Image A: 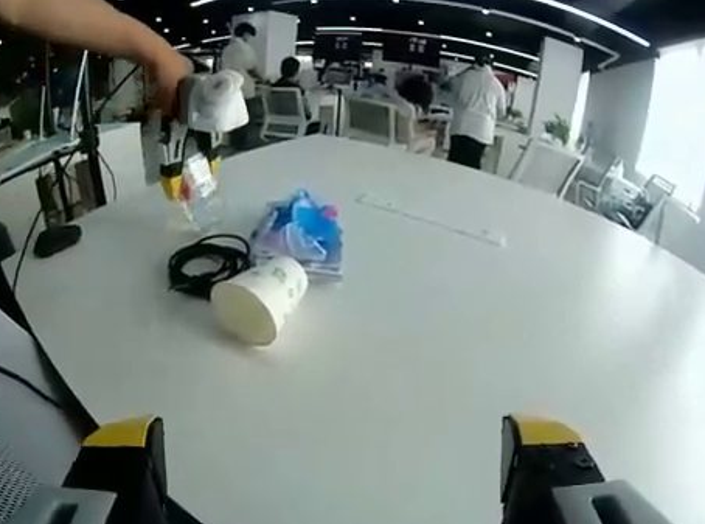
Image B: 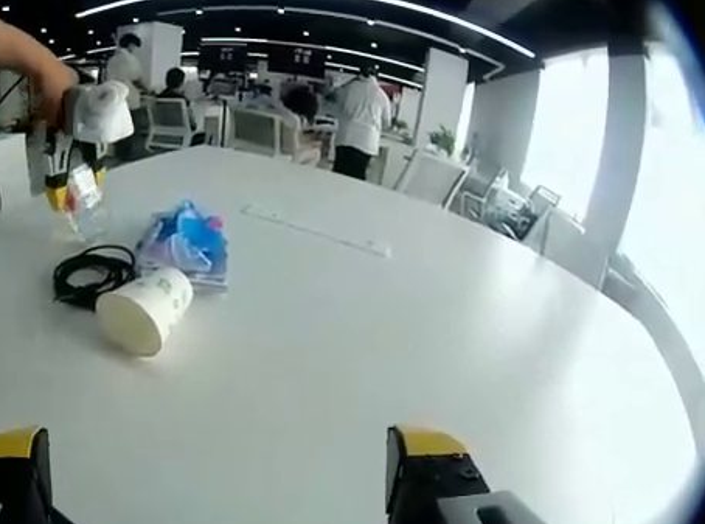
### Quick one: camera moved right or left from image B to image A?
Left

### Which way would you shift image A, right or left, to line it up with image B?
Left

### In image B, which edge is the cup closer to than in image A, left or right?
Left

